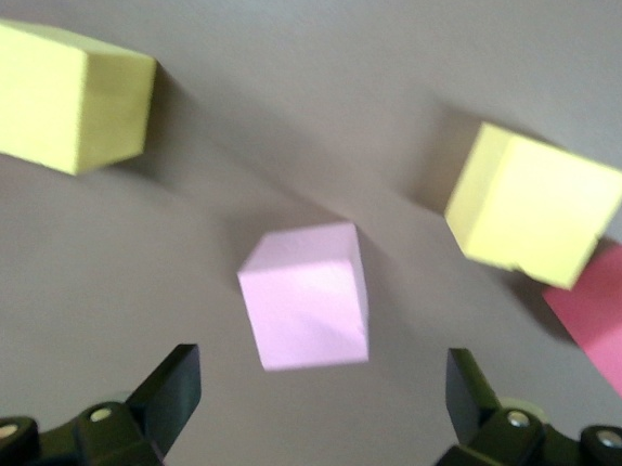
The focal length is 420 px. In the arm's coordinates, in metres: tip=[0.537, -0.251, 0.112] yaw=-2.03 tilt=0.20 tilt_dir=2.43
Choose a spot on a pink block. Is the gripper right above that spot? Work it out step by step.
Pink block: pixel (301, 276)
Going straight down, the gripper lands at: (335, 300)
Gap right in the picture ≈ -0.016 m
Gap up in the picture ≈ 0.013 m
Picture right, in the arm's axes = (cos(yaw), sin(yaw)) = (cos(-2.03), sin(-2.03)) = (-0.443, -0.896)
Picture up, in the arm's axes = (-sin(yaw), cos(yaw)) = (0.896, -0.443)
Move = gap right * picture right + gap up * picture up = -0.016 * (-0.443, -0.896) + 0.013 * (0.896, -0.443) = (0.019, 0.009) m
New position = tip + move = (0.537, -0.251) + (0.019, 0.009) = (0.556, -0.242) m
Length of the move = sqrt(0.019^2 + 0.009^2) = 0.021 m
Lined up (within 0.02 m)? 0.021 >= 0.02, so no
